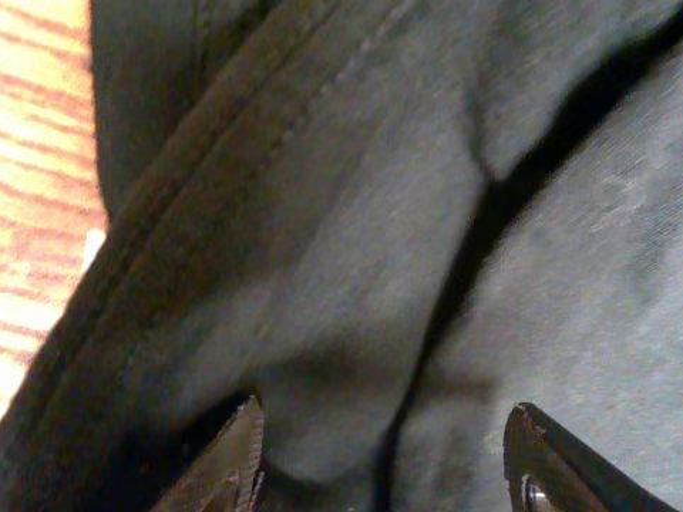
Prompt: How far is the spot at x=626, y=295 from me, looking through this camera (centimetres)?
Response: 11.9

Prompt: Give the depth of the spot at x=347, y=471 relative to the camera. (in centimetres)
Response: 11.4

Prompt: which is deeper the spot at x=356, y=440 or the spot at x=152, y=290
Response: spot at x=356, y=440

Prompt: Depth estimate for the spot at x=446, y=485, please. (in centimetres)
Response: 11.8

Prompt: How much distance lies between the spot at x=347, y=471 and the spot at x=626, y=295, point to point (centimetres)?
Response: 8.8

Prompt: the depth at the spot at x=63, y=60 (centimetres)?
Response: 9.0

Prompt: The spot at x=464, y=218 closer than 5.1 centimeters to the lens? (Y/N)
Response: N

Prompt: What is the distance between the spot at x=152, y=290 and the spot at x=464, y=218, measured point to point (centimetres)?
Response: 6.9

